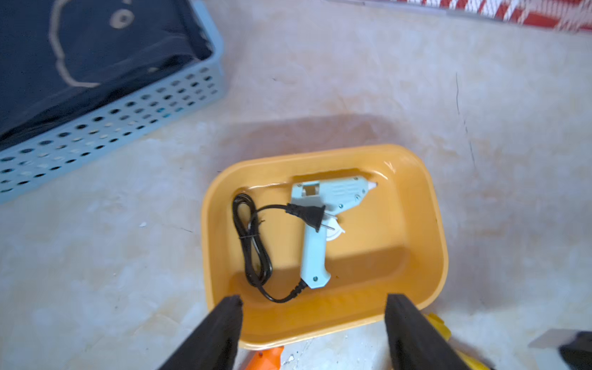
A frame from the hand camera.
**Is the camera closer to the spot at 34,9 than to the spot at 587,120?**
Yes

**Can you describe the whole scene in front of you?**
I'm looking down at a pale surface with a yellow-orange tray on it, holding a light-blue glue gun and its black cord. A light-blue perforated basket with something dark in it is at the upper left, and a red-and-white patterned item is at the top right edge. The dark tips of my gripper show at the bottom, with some orange and yellow objects partly visible near them.

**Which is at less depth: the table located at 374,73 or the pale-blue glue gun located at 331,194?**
The pale-blue glue gun

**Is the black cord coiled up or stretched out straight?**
The black cord is looped up in a loose bundle.

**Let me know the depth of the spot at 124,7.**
223 millimeters

